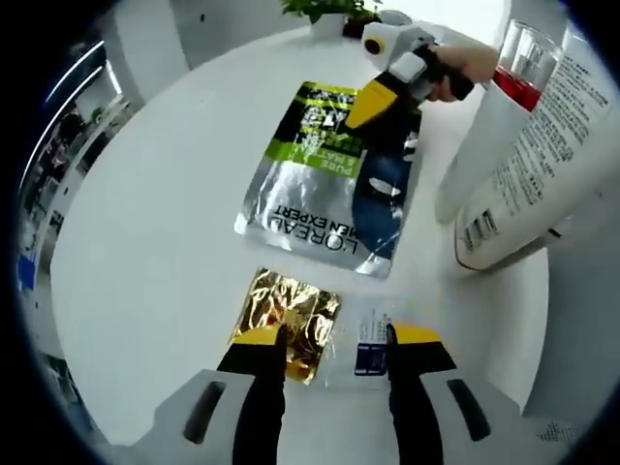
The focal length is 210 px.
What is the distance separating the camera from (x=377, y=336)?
0.120 meters

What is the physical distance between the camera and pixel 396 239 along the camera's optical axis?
0.486 ft

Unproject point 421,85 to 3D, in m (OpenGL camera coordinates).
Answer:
(0.087, 0.145, -0.140)

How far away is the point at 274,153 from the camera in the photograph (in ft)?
0.495

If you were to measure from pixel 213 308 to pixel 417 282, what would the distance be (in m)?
0.152

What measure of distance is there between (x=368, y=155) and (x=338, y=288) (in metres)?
0.103

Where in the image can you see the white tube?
[528,165]

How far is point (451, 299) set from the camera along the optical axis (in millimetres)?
130

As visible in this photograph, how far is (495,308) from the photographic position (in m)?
0.123

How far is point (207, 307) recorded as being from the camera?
0.429 ft

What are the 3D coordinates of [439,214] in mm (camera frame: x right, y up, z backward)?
(92, 20, -156)

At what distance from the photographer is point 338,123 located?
0.495ft

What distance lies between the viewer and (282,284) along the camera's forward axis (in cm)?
13.5

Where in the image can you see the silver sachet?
(325, 184)

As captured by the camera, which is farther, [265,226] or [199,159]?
[199,159]

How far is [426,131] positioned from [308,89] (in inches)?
6.06

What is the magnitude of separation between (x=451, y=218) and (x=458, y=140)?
148mm

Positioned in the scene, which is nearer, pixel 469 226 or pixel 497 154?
pixel 497 154

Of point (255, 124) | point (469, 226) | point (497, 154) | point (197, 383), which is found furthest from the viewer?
point (255, 124)
